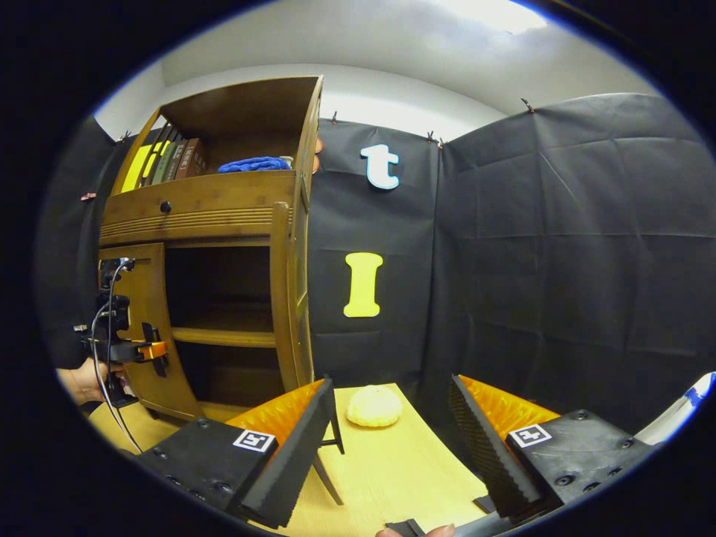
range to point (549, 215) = 9.1 inches
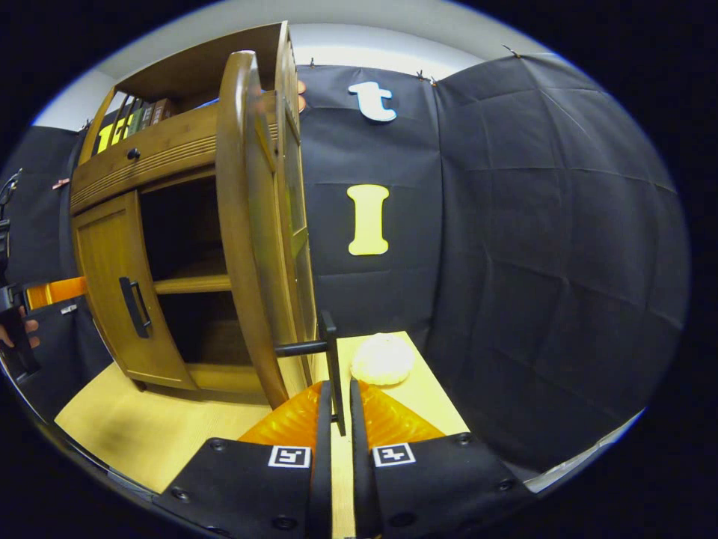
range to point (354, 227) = 14.4 inches
